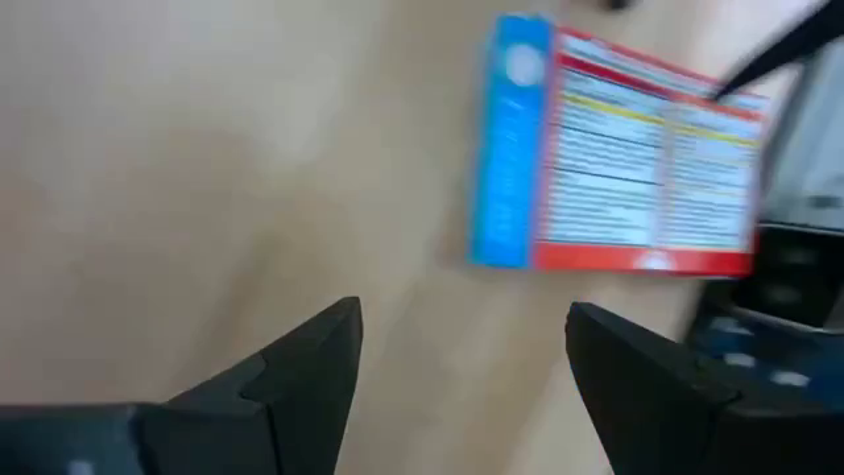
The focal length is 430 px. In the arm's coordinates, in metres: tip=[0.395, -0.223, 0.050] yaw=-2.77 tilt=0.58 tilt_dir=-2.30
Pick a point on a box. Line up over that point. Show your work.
Box: at (620, 165)
Spot straight below the gripper: (362, 276)
Gap right in the picture ≈ 0.092 m
Gap up in the picture ≈ 0.044 m
Picture right, in the arm's axes = (cos(yaw), sin(yaw)) = (cos(-2.77), sin(-2.77)) = (-0.932, -0.363)
Picture up, in the arm's axes = (-sin(yaw), cos(yaw)) = (0.363, -0.932)
Move = gap right × picture right + gap up × picture up = 0.092 × (-0.932, -0.363) + 0.044 × (0.363, -0.932) = (-0.070, -0.074) m
New position = tip + move = (0.395, -0.223) + (-0.070, -0.074) = (0.325, -0.297) m
Length of the move = √((-0.070)² + (-0.074)²) = 0.102 m
Lined up before moving (within 0.02 m)? 0.102 ≥ 0.02, so no
